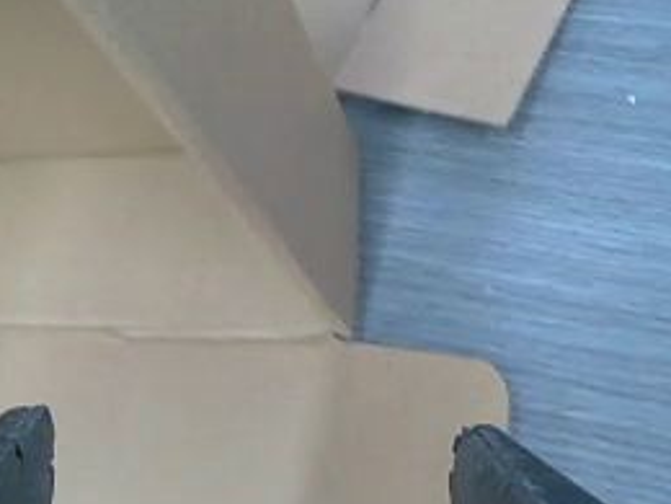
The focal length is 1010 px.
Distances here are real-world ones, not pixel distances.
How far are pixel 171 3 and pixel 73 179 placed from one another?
0.583 feet

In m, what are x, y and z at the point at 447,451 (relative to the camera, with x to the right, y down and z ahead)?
(0.032, 0.057, 0.286)

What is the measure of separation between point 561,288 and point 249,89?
0.413ft

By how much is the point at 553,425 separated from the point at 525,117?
9.2 cm

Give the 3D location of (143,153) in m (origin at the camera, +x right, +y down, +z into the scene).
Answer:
(-0.063, -0.032, 0.331)

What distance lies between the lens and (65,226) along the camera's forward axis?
0.331 meters

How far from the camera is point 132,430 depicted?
0.306 m

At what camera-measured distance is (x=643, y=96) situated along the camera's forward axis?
12.02 inches

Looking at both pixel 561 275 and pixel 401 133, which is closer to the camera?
pixel 561 275

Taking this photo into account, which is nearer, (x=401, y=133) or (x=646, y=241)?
(x=646, y=241)

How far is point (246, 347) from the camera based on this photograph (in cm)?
30.6

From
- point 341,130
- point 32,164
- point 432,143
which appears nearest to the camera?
point 341,130

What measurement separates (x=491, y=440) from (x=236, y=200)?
0.091 meters

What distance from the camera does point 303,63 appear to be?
0.254m

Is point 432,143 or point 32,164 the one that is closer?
point 432,143

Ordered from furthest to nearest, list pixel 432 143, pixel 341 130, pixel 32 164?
1. pixel 32 164
2. pixel 432 143
3. pixel 341 130

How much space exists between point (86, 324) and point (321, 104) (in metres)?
0.109

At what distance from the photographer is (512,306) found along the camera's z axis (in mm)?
295

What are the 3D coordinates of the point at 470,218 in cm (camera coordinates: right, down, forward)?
(4.0, -1.0, 30.5)

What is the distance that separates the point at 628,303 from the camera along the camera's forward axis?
289mm

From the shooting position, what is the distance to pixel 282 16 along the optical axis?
0.236 metres

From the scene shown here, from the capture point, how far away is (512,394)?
28.8 centimetres

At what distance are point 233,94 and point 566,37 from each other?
0.150m
